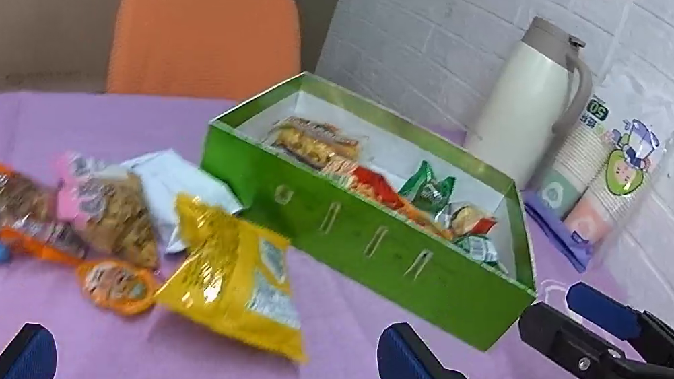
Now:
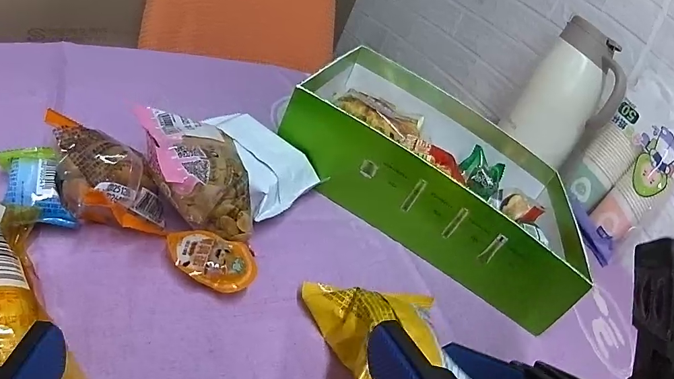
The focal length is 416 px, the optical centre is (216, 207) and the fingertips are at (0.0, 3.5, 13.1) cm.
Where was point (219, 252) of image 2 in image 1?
[121, 279]
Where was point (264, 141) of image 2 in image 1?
[183, 176]
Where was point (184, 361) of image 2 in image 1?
[84, 372]
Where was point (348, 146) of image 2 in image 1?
[263, 174]
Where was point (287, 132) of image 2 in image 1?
[208, 165]
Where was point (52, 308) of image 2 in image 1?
out of view
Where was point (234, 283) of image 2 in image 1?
[135, 305]
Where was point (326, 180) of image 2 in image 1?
[247, 208]
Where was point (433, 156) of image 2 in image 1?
[357, 176]
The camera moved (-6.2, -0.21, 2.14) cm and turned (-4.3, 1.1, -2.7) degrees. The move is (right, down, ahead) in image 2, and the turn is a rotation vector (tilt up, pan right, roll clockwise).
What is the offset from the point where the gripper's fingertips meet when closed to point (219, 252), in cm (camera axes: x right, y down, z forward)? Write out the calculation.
Match in image 1: (121, 279)
Lens distortion: small
Corrected for the turn = (121, 279) rotated by (4.3, -1.1, 2.7) degrees = (111, 243)
Shift in x = 111 - 219 = -108 px
Pixels from centre = 111 - 216 = -105 px
Depth = (focal length · move right - pixels from centre · move ahead) / shift = (416 · (-6.2) - (-105) · 2.14) / (-108) = (-2579.2 - (-224.7)) / (-108) = -2354.5 / (-108) = 21.8 cm
Right of the camera = (x - centre x) · depth / focal length = (219 - 216) · 21.8 / 416 = 0.2 cm
Down from the camera = (y - centre y) · depth / focal length = (252 - 207) · 21.8 / 416 = 2.4 cm
Offset = (right, down, depth) - fingertips = (0.2, 2.4, 21.8) - (0.0, 3.5, 13.1) = (0.2, -1.1, 8.7) cm
Is that point where the fingertips would close? no
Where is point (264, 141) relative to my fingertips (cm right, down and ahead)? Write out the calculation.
Match in image 1: (183, 176)
Lens distortion: small
Corrected for the turn = (183, 176) rotated by (4.3, -1.1, 2.7) degrees = (177, 143)
Shift in x = 177 - 264 = -87 px
Pixels from centre = 177 - 216 = -39 px
Depth = (focal length · move right - pixels from centre · move ahead) / shift = (416 · (-6.2) - (-39) · 2.14) / (-87) = (-2579.2 - (-83.46)) / (-87) = -2495.74 / (-87) = 28.7 cm
Right of the camera = (x - centre x) · depth / focal length = (264 - 216) · 28.7 / 416 = 3.3 cm
Down from the camera = (y - centre y) · depth / focal length = (141 - 207) · 28.7 / 416 = -4.6 cm
Offset = (right, down, depth) - fingertips = (3.3, -4.6, 28.7) - (0.0, 3.5, 13.1) = (3.3, -8.1, 15.6) cm
Is that point where the fingertips would close? no
